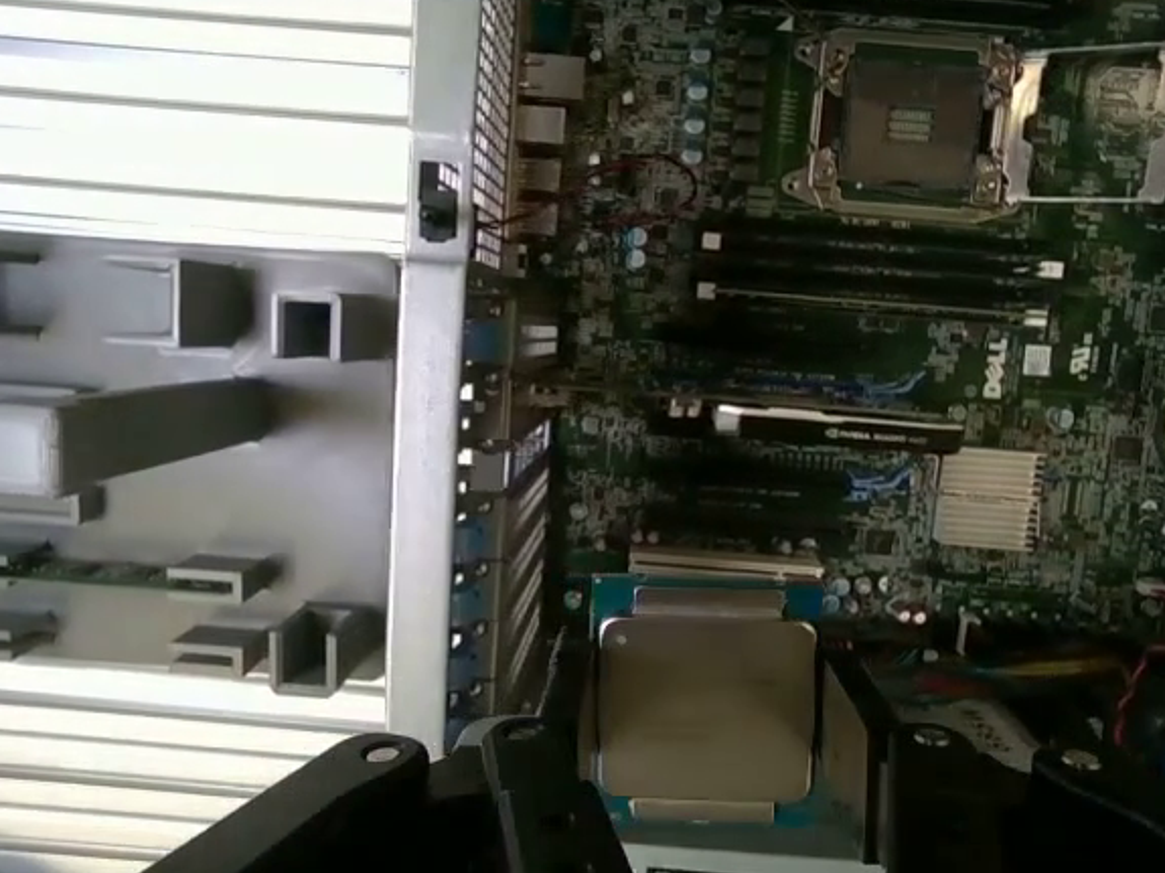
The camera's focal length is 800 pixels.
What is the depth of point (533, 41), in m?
0.330
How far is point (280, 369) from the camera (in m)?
0.377
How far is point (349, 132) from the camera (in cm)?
36.7
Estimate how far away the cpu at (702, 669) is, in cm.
16.1
